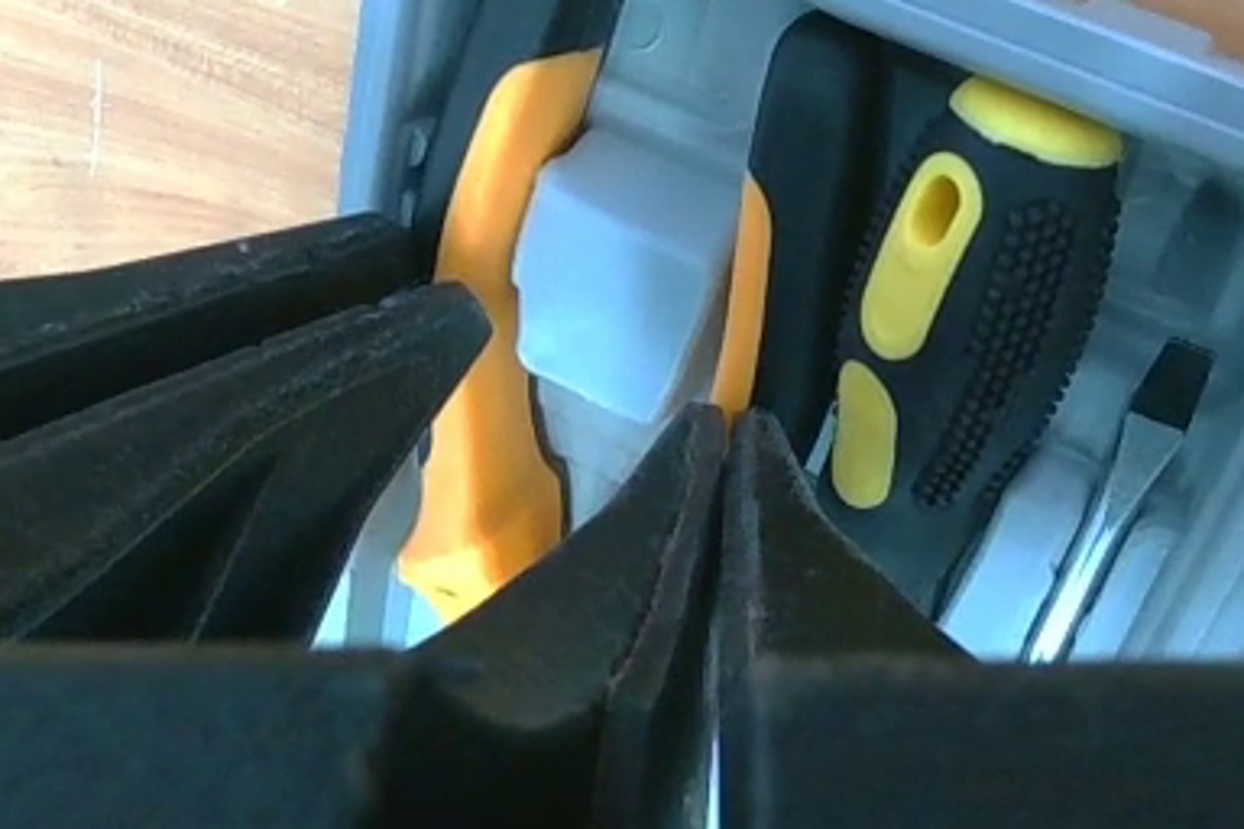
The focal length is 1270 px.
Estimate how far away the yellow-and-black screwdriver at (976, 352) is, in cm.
13.6
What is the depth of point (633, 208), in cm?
15.3
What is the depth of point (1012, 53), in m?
0.12
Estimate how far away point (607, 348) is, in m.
0.16
